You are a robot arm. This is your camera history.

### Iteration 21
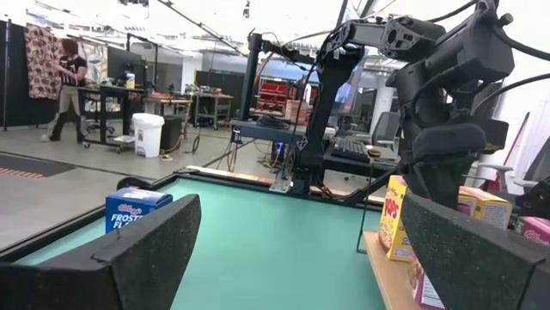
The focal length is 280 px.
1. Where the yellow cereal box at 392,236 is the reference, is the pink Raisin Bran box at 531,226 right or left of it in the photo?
right
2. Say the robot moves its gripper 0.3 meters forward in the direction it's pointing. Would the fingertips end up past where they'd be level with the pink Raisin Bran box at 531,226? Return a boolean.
true
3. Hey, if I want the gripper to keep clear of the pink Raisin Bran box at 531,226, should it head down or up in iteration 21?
up

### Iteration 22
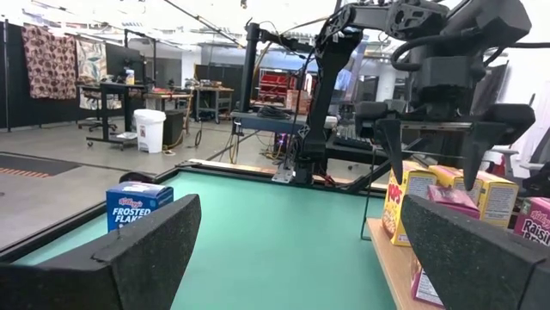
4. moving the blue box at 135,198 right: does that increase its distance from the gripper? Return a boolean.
false
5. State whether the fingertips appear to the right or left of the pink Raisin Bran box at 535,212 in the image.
left
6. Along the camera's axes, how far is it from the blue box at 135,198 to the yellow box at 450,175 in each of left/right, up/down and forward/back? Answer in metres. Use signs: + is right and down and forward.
+0.433, -0.026, +0.046
